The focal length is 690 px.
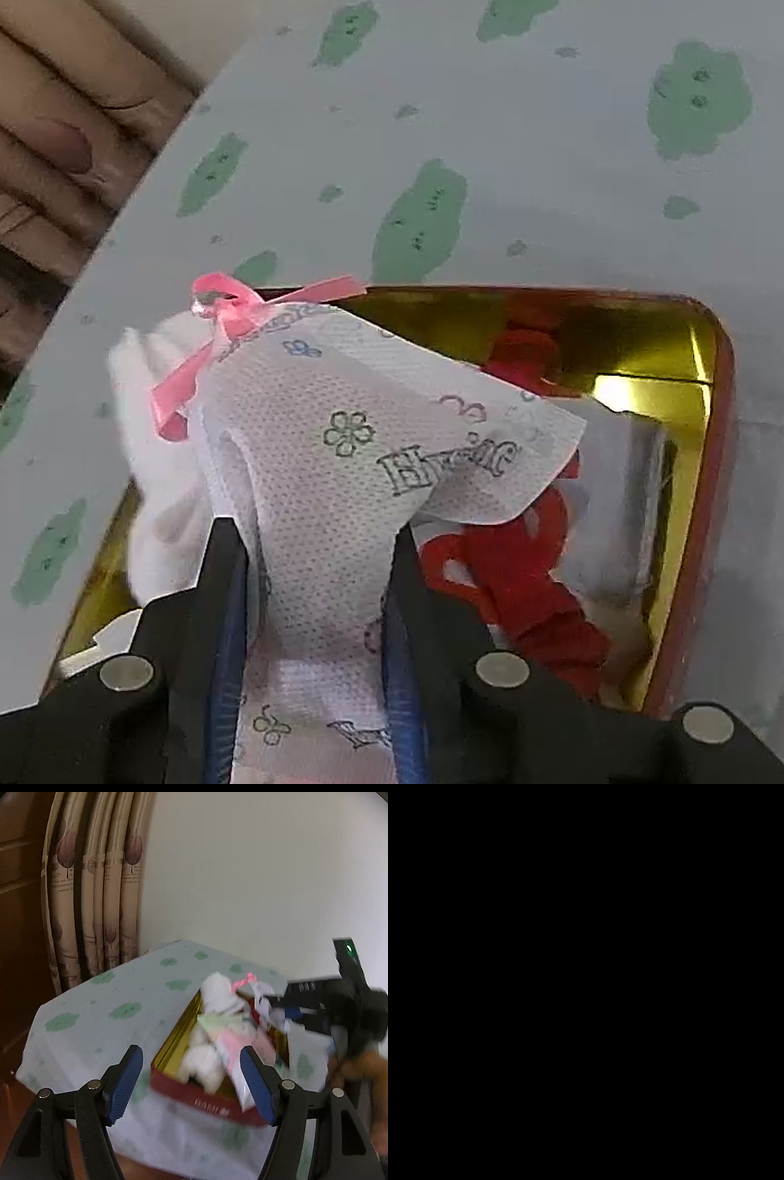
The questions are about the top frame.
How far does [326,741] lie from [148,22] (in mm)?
742

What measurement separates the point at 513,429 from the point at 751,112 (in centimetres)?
19.0

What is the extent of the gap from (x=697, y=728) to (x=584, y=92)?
27.1 cm

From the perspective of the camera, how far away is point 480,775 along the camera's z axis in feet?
0.220

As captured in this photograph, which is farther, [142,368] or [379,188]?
[379,188]

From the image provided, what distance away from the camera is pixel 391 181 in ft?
1.027

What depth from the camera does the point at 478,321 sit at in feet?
0.648

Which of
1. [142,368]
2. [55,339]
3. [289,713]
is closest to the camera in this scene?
[289,713]

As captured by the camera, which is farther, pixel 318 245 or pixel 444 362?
pixel 318 245

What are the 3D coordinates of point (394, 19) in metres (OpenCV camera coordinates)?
(0.007, -0.225, 0.377)

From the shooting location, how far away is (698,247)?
0.216m

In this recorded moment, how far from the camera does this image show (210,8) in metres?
0.584

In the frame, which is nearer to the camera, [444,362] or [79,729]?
[79,729]

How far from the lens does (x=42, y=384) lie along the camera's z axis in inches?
15.26

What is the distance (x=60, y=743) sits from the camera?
60mm

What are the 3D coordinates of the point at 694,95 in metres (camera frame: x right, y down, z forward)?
(0.126, -0.116, 0.242)

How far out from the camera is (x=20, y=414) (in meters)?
0.385

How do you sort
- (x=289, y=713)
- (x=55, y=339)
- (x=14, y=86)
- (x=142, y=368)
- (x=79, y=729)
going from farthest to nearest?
(x=14, y=86), (x=55, y=339), (x=142, y=368), (x=289, y=713), (x=79, y=729)

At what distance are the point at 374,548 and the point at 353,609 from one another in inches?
0.43

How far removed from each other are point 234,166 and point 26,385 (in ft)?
0.628

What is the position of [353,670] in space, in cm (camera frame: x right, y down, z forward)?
(-0.6, 4.7, 11.0)

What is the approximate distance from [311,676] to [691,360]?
12.8cm

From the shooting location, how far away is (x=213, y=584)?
0.313ft
